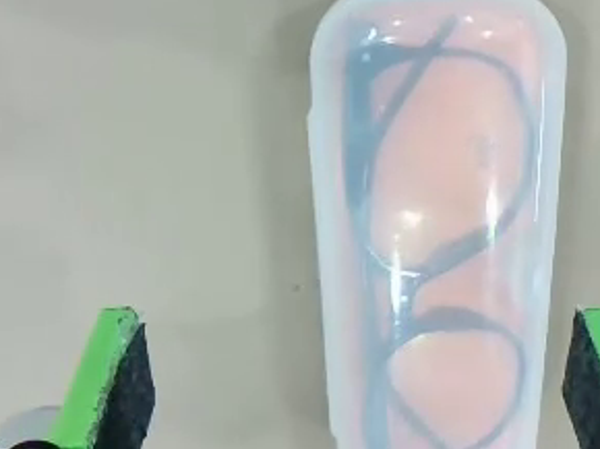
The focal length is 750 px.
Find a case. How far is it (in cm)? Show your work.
Position in the image: (443, 243)
Endpoints: (317, 251), (553, 251)
Size in pixels = 553 - 317 = 236 px
True size ≈ 6.9 cm
Depth = focal length · true size / size in pixels = 750 · 6.9 / 236 = 21.9 cm
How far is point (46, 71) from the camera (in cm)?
19.0
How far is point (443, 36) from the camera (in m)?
0.194
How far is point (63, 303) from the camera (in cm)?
21.6
